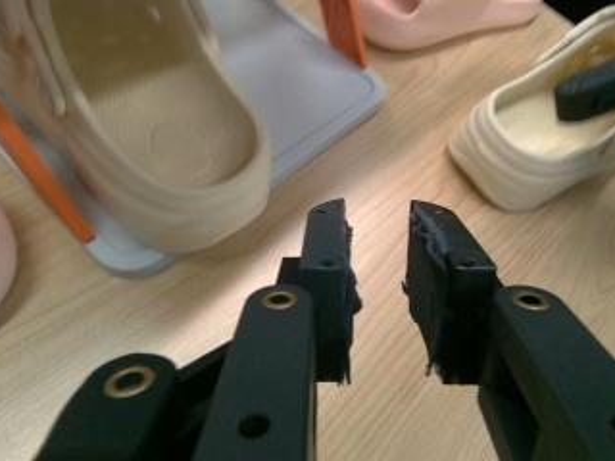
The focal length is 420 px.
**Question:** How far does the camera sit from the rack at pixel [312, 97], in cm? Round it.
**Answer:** 31

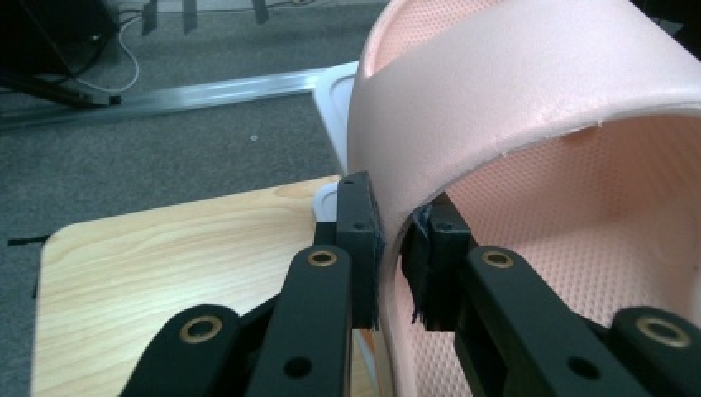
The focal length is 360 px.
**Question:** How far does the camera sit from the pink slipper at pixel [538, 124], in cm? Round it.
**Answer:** 8

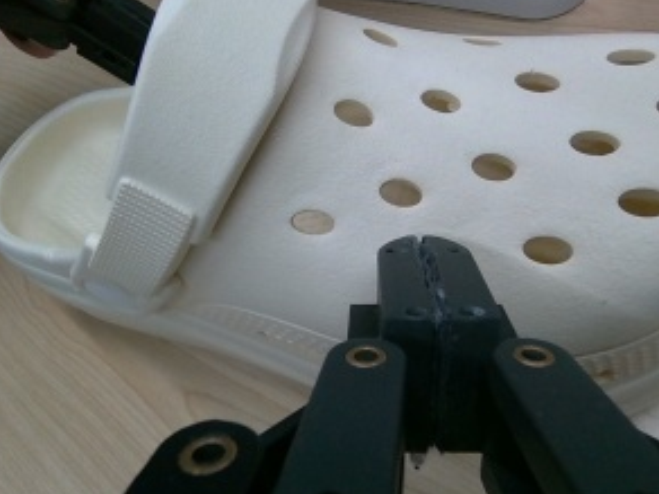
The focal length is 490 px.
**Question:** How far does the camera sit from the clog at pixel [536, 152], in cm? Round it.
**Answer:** 13

